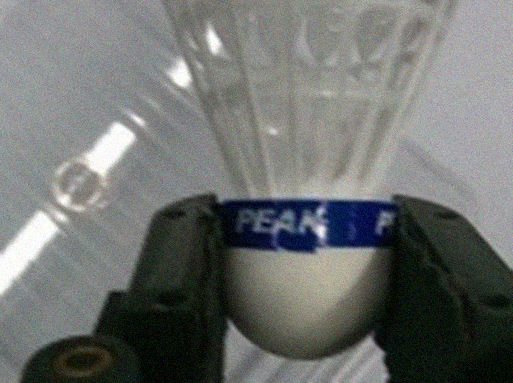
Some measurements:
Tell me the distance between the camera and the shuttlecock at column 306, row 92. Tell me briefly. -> Roughly 88 mm from the viewpoint.
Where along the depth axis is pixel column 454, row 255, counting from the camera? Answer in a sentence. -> The camera is 86 mm from pixel column 454, row 255.
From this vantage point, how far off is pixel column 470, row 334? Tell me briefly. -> About 74 mm.
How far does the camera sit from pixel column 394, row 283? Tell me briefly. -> Looks like 98 mm.
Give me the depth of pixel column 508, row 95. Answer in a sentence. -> I'd say 293 mm.
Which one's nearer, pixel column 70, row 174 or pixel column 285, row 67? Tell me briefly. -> Going with pixel column 285, row 67.
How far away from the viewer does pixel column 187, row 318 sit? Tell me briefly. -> 75 mm from the camera.
